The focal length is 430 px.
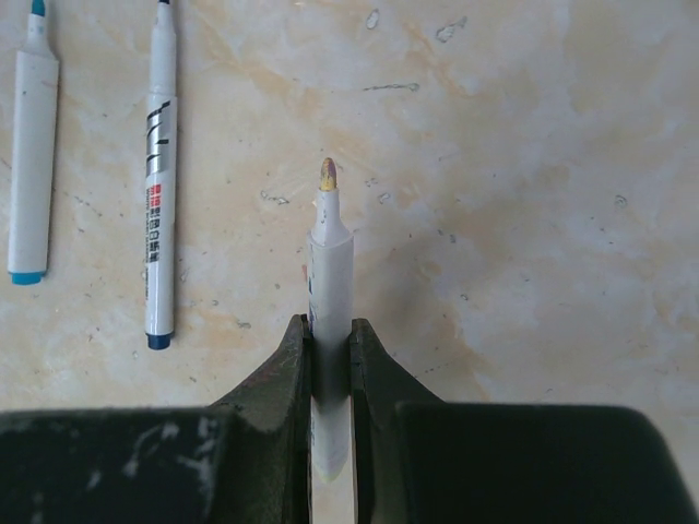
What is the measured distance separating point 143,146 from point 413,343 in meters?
0.13

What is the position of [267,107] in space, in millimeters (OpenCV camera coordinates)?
(-29, -56, 152)

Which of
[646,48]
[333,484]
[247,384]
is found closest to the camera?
[247,384]

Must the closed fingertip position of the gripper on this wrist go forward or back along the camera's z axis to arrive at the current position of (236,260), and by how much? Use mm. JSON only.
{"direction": "forward", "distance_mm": 20}

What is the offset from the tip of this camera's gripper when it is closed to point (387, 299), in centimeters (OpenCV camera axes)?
(1.8, -0.7, 1.3)

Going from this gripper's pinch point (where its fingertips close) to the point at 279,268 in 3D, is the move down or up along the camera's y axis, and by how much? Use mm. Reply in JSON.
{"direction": "up", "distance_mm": 19}

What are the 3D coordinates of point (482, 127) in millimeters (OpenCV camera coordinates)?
(44, -46, 142)

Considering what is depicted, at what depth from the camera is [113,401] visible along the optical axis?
198mm

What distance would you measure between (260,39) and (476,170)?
0.09 metres

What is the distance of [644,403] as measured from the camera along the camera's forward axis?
155mm

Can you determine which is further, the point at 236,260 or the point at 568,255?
the point at 236,260

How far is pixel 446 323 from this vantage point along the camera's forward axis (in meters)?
0.16

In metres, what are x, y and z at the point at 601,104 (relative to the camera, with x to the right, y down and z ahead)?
(0.080, -0.051, 0.134)

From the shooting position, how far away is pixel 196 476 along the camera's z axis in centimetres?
3.2

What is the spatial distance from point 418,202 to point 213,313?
9.5 centimetres

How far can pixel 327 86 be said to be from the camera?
147 mm

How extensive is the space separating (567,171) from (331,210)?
0.08m

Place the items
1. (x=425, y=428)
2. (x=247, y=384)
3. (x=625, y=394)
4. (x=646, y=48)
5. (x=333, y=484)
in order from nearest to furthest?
1. (x=425, y=428)
2. (x=247, y=384)
3. (x=646, y=48)
4. (x=625, y=394)
5. (x=333, y=484)

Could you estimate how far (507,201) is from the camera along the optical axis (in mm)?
146

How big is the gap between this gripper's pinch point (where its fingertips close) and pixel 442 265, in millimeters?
43

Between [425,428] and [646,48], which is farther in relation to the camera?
[646,48]

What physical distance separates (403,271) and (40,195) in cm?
14.9

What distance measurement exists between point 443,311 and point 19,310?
0.19 metres

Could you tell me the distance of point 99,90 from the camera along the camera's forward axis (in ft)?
0.53

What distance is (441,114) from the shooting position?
143mm

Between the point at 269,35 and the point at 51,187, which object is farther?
the point at 51,187

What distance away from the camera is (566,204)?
0.14 meters
